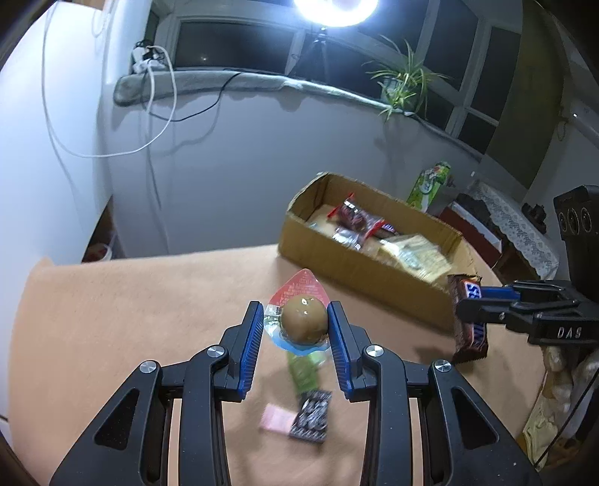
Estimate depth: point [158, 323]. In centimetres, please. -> That's 18 centimetres.
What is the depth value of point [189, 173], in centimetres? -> 56 centimetres, roughly.
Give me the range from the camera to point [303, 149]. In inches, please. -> Around 24 inches.
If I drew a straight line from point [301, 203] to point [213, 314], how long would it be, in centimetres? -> Looks like 17 centimetres.
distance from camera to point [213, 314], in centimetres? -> Depth: 20 centimetres.
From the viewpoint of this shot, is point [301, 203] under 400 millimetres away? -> Yes.
